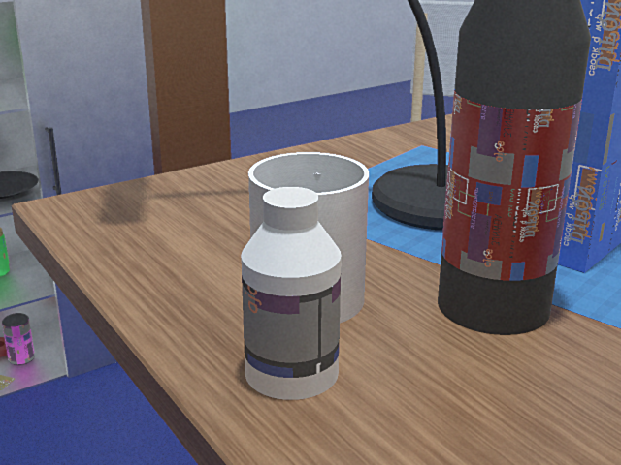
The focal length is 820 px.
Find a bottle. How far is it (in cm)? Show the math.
Pixel: (291, 299)
Edges: (291, 187), (291, 399)
Size in the image = 399 - 187 = 212 px
True size ≈ 12.0 cm
Distance from the camera = focal length * true size / size in the image = 820 * 12.0 / 212 = 46.4 cm
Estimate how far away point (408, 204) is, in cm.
67.9
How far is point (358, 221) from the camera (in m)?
0.523
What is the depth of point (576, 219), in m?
0.597
